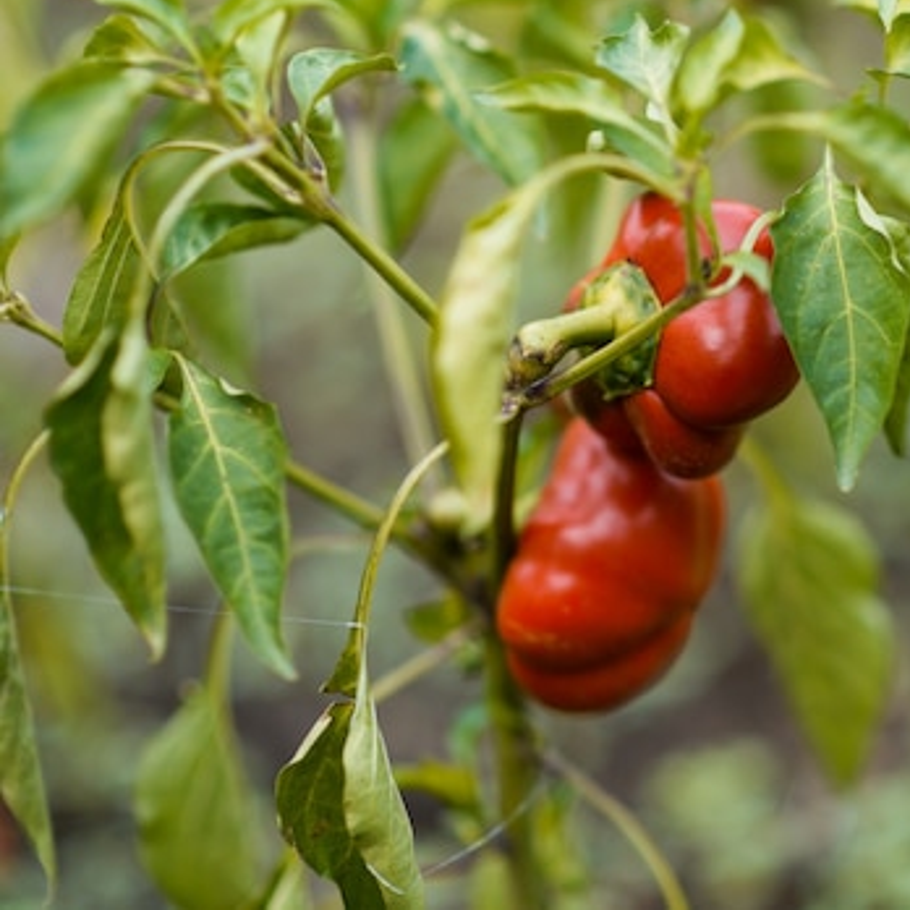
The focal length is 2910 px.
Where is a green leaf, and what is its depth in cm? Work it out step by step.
Position in the image: (479, 338)
Endpoints: (469, 508), (500, 202)
Span in pixels = √((500 - 469)² + (508 - 202)²) = 308 px
Actual span ≈ 6.9 cm
Distance from the camera = focal length · actual span / span in pixels = 2910 · 6.9 / 308 = 65.2 cm
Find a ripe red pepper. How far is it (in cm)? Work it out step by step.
Position in the image: (607, 573)
Endpoints: (558, 707), (647, 461)
Span in pixels = √((647 - 558)² + (707 - 461)²) = 262 px
Actual span ≈ 7.3 cm
Distance from the camera = focal length · actual span / span in pixels = 2910 · 7.3 / 262 = 81.1 cm
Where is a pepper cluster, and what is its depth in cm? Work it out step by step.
Position in the image: (644, 466)
Endpoints: (566, 707), (728, 205)
Span in pixels = √((728 - 566)² + (707 - 205)²) = 527 px
Actual span ≈ 14.6 cm
Distance from the camera = focal length · actual span / span in pixels = 2910 · 14.6 / 527 = 80.6 cm
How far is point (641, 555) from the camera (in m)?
0.813
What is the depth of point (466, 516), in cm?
82.4
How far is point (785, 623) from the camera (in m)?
0.932
